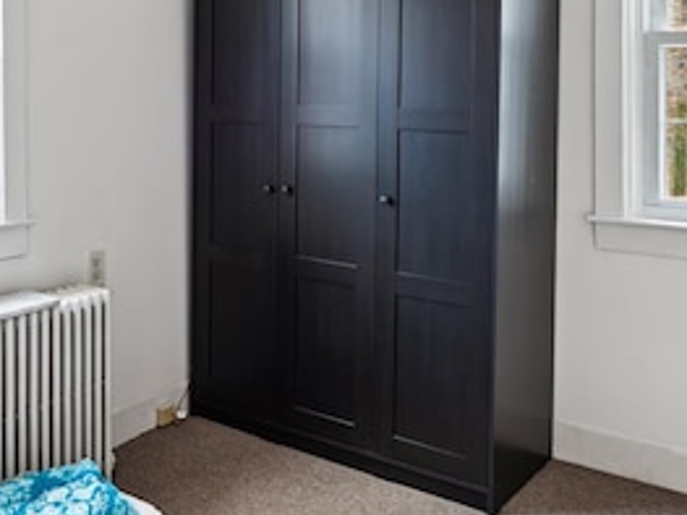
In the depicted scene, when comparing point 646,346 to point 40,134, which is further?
point 646,346

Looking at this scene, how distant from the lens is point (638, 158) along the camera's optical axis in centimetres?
328

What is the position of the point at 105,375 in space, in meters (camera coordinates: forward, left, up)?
(2.92, 0.81, -0.40)

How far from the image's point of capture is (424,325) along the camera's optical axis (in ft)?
10.1

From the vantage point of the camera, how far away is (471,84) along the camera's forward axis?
285cm

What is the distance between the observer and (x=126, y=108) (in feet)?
10.4

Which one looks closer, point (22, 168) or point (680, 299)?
point (22, 168)

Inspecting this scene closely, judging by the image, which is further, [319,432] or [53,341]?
[319,432]

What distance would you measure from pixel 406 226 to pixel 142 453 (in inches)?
50.9

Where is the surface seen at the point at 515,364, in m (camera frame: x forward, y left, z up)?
(3.14, -0.56, -0.35)

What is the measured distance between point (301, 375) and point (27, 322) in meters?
1.14

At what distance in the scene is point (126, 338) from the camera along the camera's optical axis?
3.31 metres

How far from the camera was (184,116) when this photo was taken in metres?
3.48

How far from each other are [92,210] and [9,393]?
0.80 metres

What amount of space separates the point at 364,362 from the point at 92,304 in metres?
1.00

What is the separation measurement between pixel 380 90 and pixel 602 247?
100 cm

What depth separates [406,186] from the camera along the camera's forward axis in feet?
9.95

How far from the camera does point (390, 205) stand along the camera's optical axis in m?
3.07

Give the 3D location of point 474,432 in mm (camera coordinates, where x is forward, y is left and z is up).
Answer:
(3038, -402, -555)

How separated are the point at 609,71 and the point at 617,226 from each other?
547 mm

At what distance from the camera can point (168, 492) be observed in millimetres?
2981
